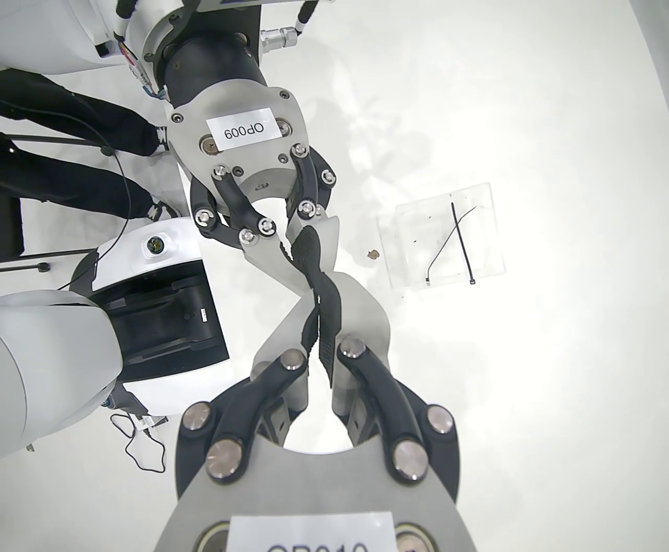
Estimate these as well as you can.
Input: In terms of distance to the camera, which is greater: point column 138, row 436 or point column 127, row 76?
Output: That would be point column 138, row 436.
Input: In terms of distance to the camera, which is greater: the small brown scrap at column 373, row 254 or point column 141, row 141?
Output: That would be point column 141, row 141.
Input: In terms of distance to the camera, which is greater: point column 480, row 454 or point column 221, row 175?
Output: That would be point column 480, row 454.
Input: Depth of point column 374, row 126 from the viewer? A rough figure will do.
Output: Maybe 30cm.
Input: Estimate the distance from the camera to point column 429, row 268. A rough figure will do.
Output: 30cm from the camera.
